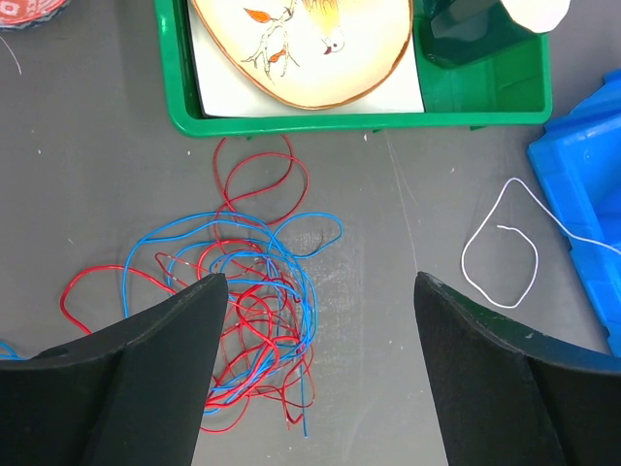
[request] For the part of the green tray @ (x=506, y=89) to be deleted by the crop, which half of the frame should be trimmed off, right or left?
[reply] right
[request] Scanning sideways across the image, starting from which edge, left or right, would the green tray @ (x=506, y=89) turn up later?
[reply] left
